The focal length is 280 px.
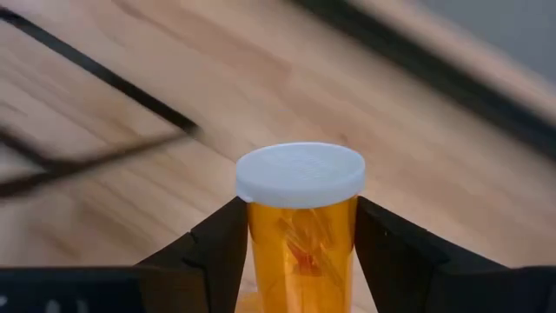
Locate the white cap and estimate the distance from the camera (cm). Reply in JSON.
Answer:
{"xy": [301, 174], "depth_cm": 9.2}

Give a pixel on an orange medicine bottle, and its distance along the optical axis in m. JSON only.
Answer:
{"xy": [301, 221], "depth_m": 0.084}

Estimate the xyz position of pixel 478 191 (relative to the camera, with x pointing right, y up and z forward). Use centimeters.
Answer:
(16.3, -2.7, 22.5)

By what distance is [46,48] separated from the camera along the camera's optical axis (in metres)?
0.25

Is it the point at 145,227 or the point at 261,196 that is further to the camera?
the point at 145,227

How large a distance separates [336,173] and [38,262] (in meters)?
0.37

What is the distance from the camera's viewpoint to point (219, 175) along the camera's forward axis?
0.25 metres

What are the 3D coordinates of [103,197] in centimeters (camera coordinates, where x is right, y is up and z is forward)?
(-16.9, -3.8, 27.5)

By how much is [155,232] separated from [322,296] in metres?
0.23

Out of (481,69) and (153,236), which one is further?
(153,236)

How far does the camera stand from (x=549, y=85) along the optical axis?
0.20 metres

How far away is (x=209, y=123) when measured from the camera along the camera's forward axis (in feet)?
0.80

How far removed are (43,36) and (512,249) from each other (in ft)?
1.45

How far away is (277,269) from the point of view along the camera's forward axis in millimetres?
91

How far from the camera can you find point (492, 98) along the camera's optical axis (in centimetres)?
20.1

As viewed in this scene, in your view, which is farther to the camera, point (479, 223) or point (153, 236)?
point (153, 236)

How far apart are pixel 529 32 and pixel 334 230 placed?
0.728ft

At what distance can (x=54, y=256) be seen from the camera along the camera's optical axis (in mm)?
299

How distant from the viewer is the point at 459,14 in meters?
0.20
